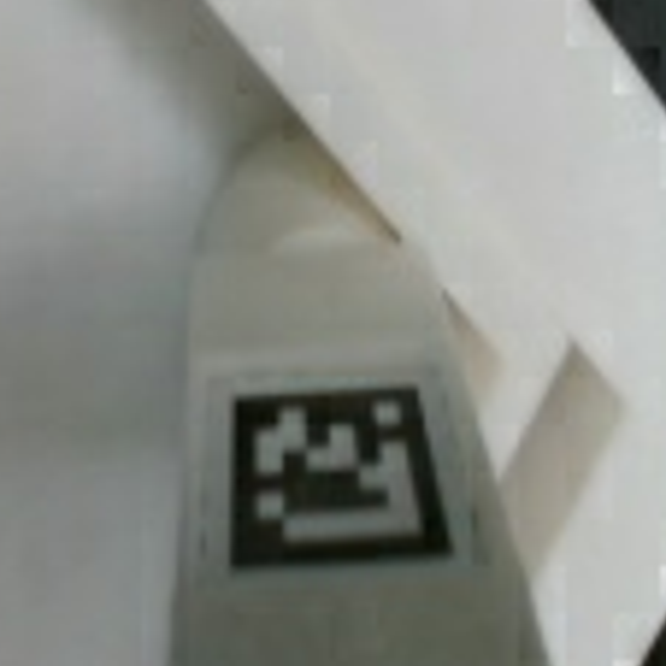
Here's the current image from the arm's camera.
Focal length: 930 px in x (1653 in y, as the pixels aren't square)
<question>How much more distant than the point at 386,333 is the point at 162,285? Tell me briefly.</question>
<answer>Something like 2 in.</answer>
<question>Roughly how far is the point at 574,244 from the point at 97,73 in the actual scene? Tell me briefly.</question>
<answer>About 3 in.</answer>
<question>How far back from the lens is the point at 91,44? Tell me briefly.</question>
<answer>Estimated at 6 in.</answer>
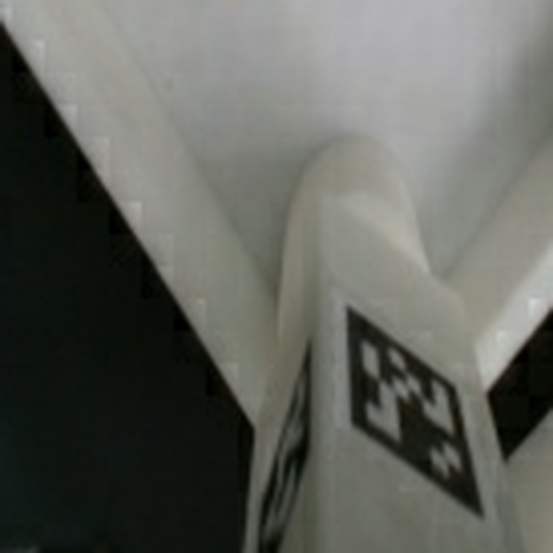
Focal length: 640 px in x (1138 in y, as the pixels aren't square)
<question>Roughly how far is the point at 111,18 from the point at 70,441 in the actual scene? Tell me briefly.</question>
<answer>About 3 in.</answer>
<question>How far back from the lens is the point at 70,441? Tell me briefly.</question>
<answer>Estimated at 7 in.</answer>
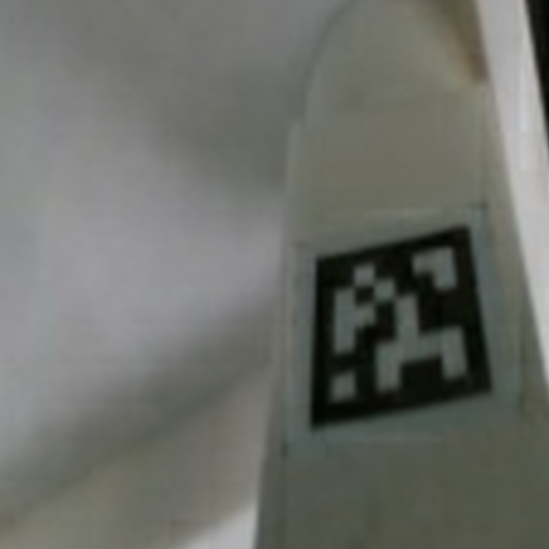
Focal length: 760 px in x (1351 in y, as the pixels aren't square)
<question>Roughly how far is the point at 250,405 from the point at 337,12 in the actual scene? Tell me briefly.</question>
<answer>About 2 in.</answer>
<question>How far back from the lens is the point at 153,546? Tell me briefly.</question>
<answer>Estimated at 6 in.</answer>
